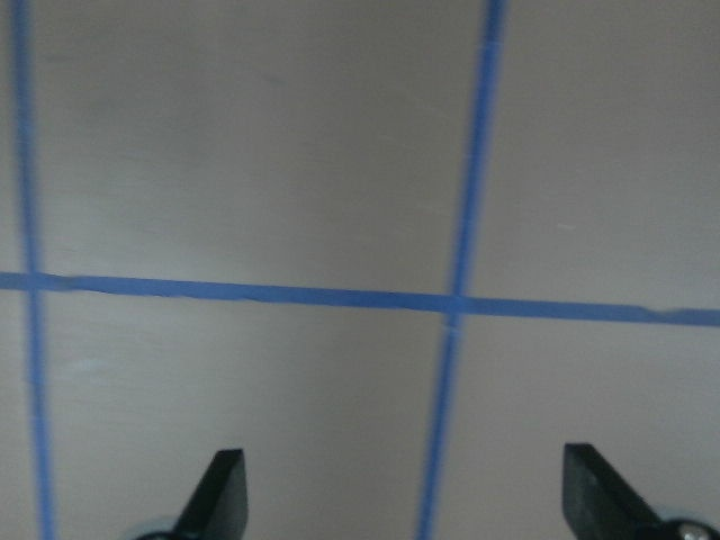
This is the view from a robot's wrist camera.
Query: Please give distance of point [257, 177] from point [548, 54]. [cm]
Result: About 16 cm apart.
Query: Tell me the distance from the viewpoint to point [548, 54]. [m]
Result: Roughly 0.26 m.
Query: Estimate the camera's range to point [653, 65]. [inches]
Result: Looks like 10 in.
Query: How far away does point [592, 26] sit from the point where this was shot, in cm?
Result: It's roughly 26 cm from the lens.
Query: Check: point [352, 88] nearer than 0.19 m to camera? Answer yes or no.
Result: No.
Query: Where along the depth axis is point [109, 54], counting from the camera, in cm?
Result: It's about 27 cm away.
